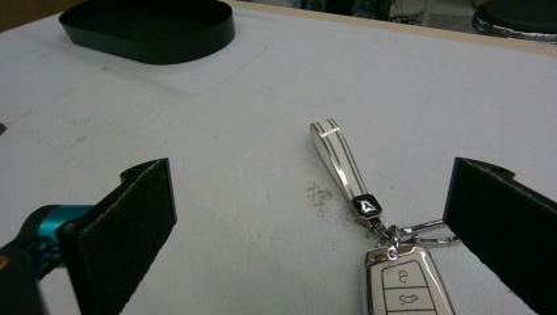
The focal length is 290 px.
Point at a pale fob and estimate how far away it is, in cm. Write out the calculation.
Pixel: (405, 292)
Opposite edges: (364, 279), (440, 279)
Size in pixels = 440 - 364 = 76 px
Physical size ≈ 3.7 cm
Depth = focal length * physical size / size in pixels = 290 * 3.7 / 76 = 14.1 cm
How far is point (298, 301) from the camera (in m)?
0.150
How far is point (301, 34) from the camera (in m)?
0.388
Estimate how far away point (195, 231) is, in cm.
18.4
